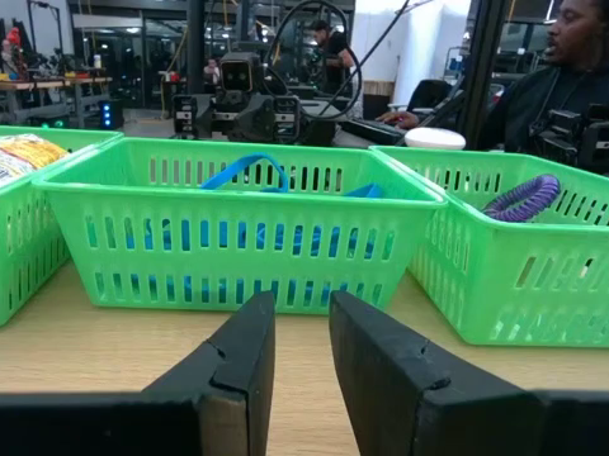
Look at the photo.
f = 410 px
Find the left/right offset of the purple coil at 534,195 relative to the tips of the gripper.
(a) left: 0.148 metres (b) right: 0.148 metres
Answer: b
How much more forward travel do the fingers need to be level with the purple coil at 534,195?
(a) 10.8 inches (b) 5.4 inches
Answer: b
